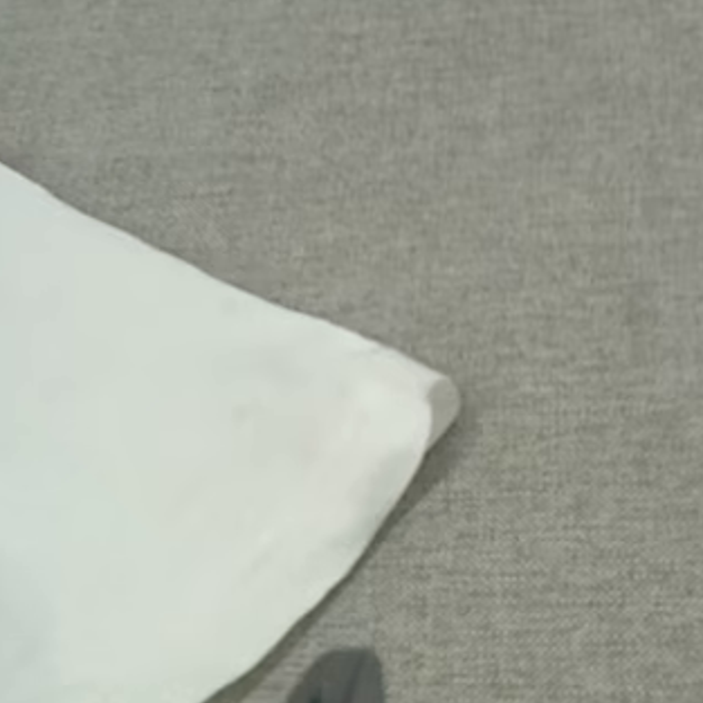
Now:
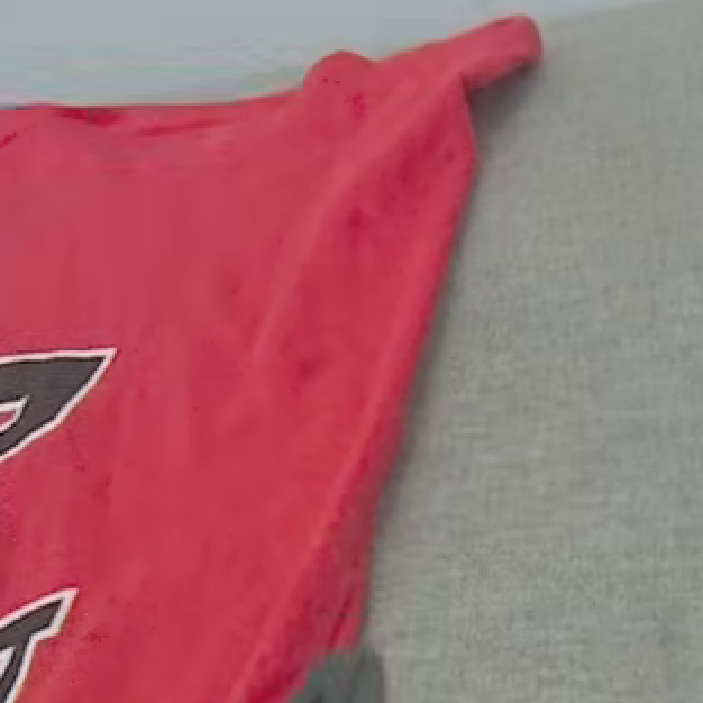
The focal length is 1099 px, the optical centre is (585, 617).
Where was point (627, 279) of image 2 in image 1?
out of view
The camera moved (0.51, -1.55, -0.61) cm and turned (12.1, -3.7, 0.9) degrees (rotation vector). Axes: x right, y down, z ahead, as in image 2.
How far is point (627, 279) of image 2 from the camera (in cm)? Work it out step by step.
In image 1: out of view, so can't triangulate
Estimated depth ≈ 25.9 cm
